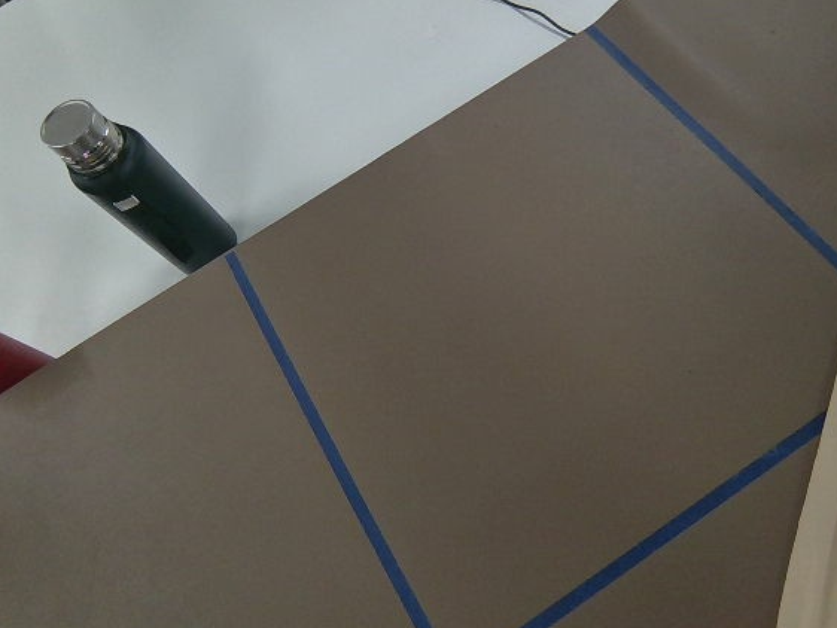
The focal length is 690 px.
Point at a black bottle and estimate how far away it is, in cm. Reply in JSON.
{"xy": [112, 162], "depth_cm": 58.4}
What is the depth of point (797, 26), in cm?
62.6
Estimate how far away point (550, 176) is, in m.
0.606
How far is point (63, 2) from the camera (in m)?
0.994
